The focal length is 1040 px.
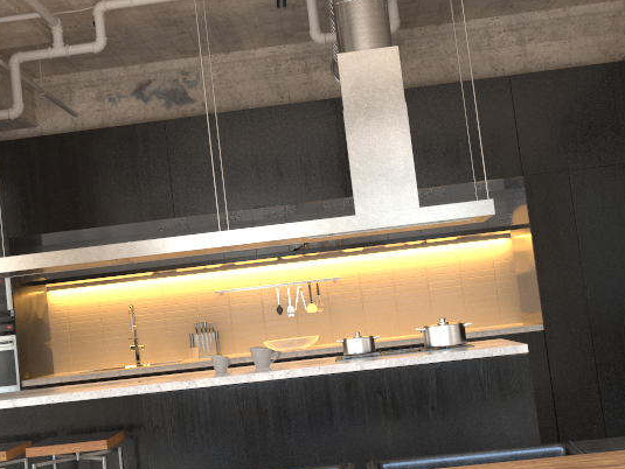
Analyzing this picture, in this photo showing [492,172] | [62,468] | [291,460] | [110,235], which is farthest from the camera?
[110,235]

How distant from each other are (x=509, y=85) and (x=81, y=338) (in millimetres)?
4517

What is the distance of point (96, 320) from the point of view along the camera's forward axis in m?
9.67

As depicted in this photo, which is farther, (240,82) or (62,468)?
(240,82)

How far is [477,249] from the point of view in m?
9.59

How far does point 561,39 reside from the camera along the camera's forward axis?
9718 millimetres

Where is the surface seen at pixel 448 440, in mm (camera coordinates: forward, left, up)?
(5773, -742, -1134)

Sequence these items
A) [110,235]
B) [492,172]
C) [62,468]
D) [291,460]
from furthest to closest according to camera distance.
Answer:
[110,235]
[492,172]
[62,468]
[291,460]

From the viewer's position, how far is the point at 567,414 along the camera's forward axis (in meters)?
8.47

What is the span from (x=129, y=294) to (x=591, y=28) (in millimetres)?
4957

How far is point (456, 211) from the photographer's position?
608cm

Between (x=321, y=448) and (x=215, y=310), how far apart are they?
13.1 feet

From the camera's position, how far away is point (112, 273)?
9.29 meters

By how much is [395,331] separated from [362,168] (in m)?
3.65

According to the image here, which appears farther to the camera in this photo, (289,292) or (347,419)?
(289,292)

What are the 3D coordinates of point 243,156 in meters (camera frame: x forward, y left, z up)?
(8.71, 0.58, 0.65)

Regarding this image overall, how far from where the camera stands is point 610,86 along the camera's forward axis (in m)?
8.64

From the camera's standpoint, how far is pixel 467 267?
9.59m

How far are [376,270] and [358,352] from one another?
328 cm

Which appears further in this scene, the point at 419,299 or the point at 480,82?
the point at 419,299

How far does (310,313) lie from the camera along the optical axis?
31.5 ft

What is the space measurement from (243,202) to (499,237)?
8.12 feet

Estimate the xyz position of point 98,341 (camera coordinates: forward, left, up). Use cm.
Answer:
(966, 201, -101)
